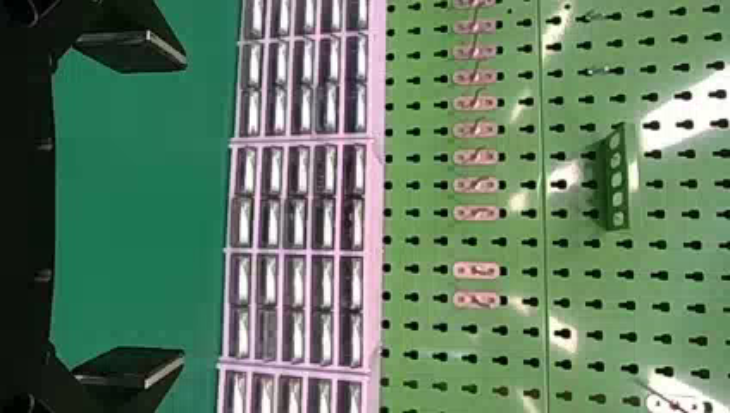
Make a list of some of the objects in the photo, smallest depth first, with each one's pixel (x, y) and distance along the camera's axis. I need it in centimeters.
- silver metal block: [322, 327], 51.9 cm
- silver metal block: [295, 332], 52.2 cm
- silver metal block: [322, 271], 53.3 cm
- silver metal block: [296, 265], 53.6 cm
- silver metal block: [240, 317], 53.8 cm
- silver metal block: [267, 279], 53.9 cm
- silver metal block: [296, 209], 54.0 cm
- silver metal block: [326, 157], 54.5 cm
- silver metal block: [240, 265], 54.9 cm
- silver metal block: [271, 209], 55.0 cm
- silver metal block: [241, 212], 55.2 cm
- silver metal block: [298, 155], 55.6 cm
- silver metal block: [272, 167], 55.7 cm
- silver metal block: [247, 157], 56.6 cm
- green terminal block: [618, 162], 59.1 cm
- green metal pegboard: [575, 257], 61.6 cm

